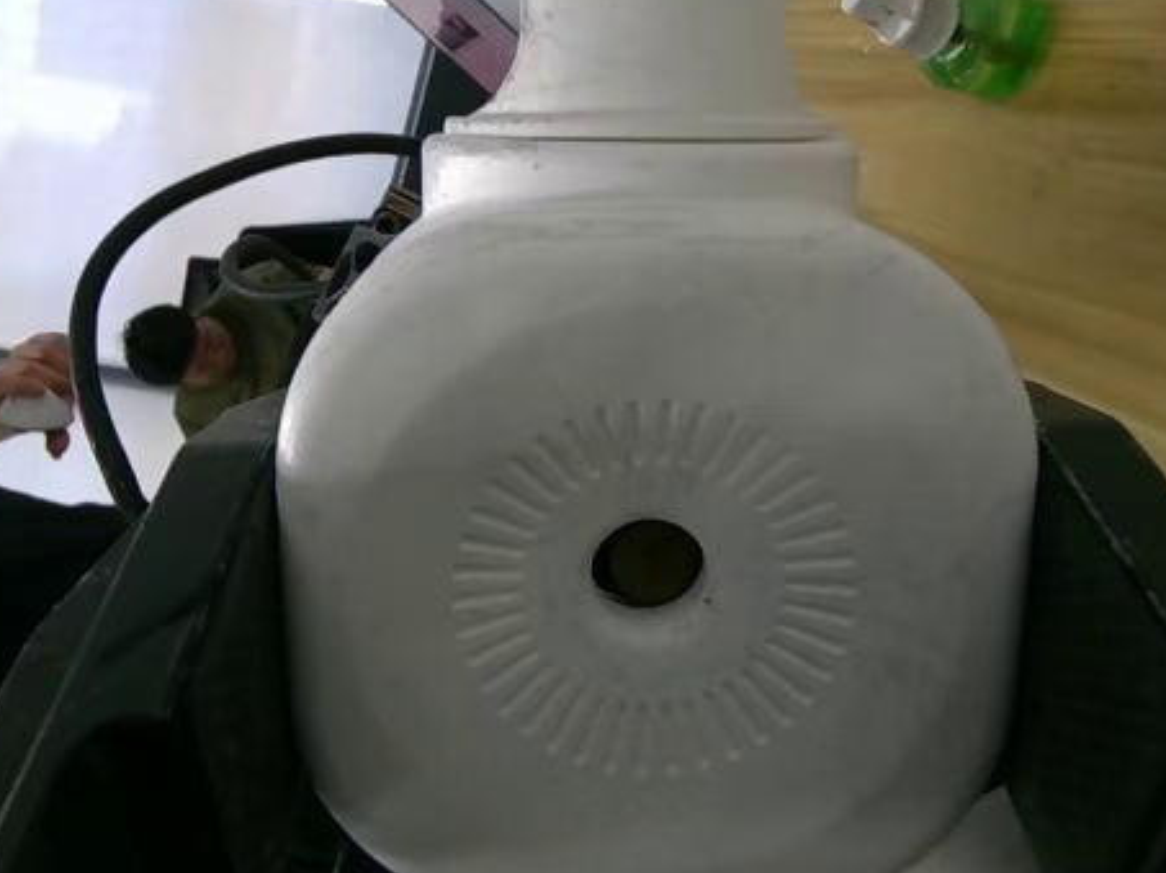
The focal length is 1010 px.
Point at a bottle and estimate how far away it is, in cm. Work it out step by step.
Position in the image: (976, 32)
Edge pixels: (841, 0), (1043, 54)
Size in the image = sqrt((1043 - 841)^2 + (54 - 0)^2) = 209 px
Actual size ≈ 8.1 cm
Distance = focal length * actual size / size in the image = 1010 * 8.1 / 209 = 39.1 cm
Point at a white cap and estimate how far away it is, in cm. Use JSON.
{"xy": [912, 14], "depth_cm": 38.4}
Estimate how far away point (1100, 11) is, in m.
0.368
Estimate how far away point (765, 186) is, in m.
0.073
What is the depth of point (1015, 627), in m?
0.075
